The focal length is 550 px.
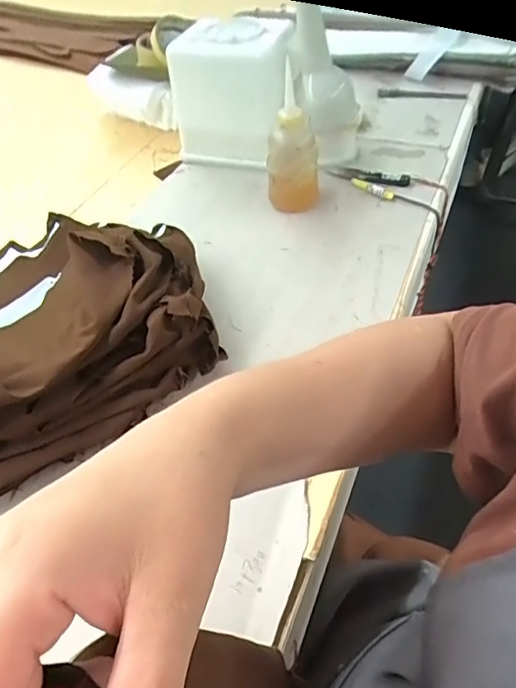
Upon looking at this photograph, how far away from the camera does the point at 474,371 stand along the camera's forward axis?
293mm

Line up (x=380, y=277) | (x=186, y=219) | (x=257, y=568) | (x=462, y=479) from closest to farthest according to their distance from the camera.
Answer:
(x=462, y=479) < (x=257, y=568) < (x=380, y=277) < (x=186, y=219)

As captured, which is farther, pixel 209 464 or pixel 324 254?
pixel 324 254

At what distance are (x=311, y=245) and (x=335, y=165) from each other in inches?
7.18

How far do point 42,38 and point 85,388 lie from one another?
0.90 metres

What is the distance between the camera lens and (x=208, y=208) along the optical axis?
71.4 centimetres

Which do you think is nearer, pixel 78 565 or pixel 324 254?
pixel 78 565

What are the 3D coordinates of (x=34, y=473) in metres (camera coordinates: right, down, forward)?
(-0.184, 0.107, 0.450)

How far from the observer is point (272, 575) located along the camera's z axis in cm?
38.8

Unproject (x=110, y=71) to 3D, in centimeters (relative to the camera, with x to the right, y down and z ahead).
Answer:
(-22.6, -41.8, 83.7)

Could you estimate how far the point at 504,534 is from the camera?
25.6 cm

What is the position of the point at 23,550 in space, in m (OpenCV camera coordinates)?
(-0.062, 0.055, 0.145)

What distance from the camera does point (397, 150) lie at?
796 millimetres

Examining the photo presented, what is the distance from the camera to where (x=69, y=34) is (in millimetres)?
1042

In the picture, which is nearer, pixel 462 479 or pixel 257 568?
pixel 462 479

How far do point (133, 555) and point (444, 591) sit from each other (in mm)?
170

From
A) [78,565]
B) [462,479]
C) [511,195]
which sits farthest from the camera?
[511,195]

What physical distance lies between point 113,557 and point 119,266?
0.40 metres

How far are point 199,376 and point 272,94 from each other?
0.42 m

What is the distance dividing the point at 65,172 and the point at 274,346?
48.4cm

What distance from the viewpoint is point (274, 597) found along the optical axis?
1.235ft

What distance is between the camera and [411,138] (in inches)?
31.66

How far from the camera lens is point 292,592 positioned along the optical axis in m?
0.38
